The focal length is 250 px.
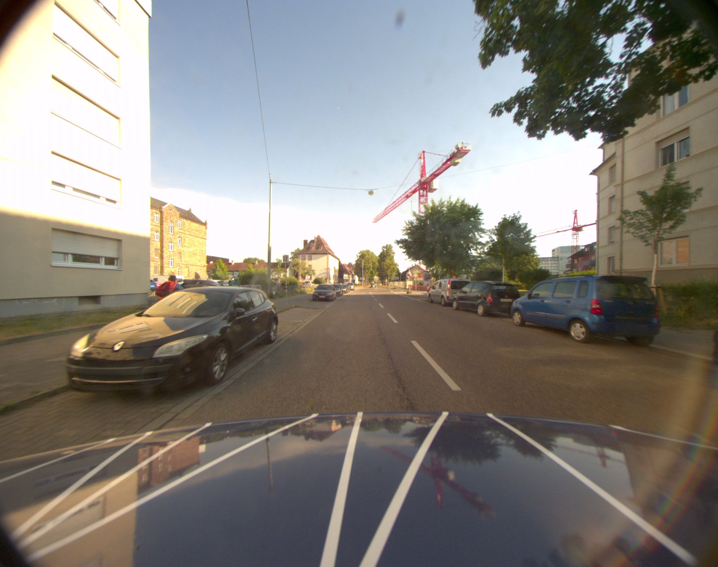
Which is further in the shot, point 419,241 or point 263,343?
point 419,241

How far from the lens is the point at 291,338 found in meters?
7.78

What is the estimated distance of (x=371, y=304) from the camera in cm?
2057

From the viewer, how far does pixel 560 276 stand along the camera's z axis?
2928 inches

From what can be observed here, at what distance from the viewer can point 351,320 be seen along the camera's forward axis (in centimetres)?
1106

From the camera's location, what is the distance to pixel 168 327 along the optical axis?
4068mm

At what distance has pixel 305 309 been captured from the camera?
50.6 feet

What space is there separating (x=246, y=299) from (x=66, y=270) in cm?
941

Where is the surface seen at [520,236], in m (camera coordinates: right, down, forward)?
(10.41, -3.28, 16.42)

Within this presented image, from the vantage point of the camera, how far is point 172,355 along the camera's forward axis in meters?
3.31

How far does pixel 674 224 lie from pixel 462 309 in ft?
24.9

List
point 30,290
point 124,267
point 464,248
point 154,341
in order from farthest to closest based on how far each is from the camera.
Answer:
point 464,248, point 124,267, point 30,290, point 154,341

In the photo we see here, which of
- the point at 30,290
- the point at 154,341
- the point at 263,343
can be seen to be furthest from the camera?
the point at 30,290

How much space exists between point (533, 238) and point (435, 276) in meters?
39.9

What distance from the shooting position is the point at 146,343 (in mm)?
3434

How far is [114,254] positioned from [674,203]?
2184cm

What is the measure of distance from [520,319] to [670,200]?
6424 millimetres

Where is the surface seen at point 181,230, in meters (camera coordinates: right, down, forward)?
(-43.26, -13.56, 60.96)

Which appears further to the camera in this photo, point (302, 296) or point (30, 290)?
point (302, 296)

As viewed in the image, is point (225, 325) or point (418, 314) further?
point (418, 314)

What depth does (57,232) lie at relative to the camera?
9.32 metres

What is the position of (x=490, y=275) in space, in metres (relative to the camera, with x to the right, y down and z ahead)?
(15.42, -1.30, 29.82)

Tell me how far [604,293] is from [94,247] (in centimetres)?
1757
